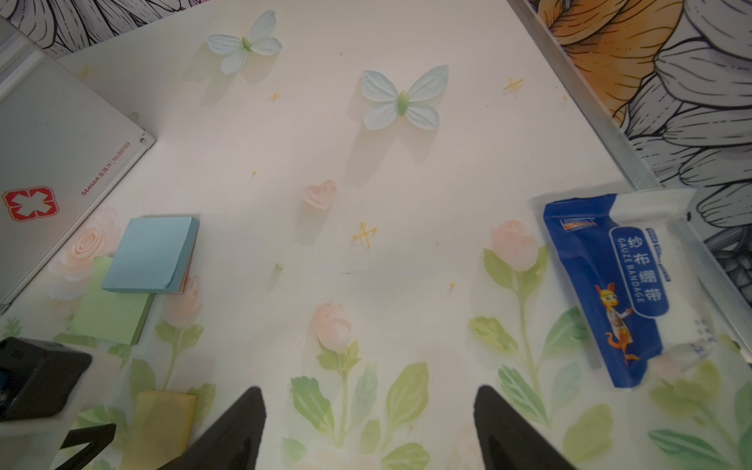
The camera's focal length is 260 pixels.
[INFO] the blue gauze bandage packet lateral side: right
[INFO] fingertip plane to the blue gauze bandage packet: 11.1cm
